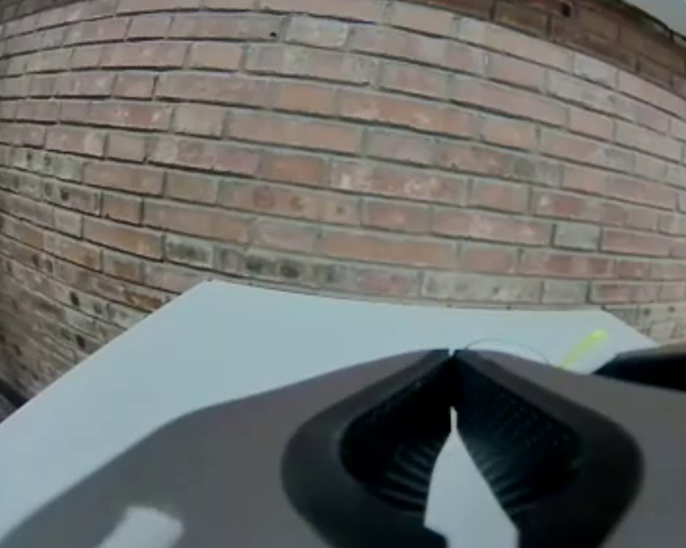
Question: Give me the range from the camera to the spot at pixel (238, 187).
Answer: 494mm.

Question: How far off is the spot at pixel (238, 187) from the spot at pixel (508, 4)?
Answer: 580mm.

Question: Which has the lower depth value, the spot at pixel (508, 4) or the spot at pixel (517, 401)?
Answer: The spot at pixel (517, 401).

Question: Which one's nearer, the spot at pixel (354, 22) or the spot at pixel (249, 387)?
Answer: The spot at pixel (249, 387).

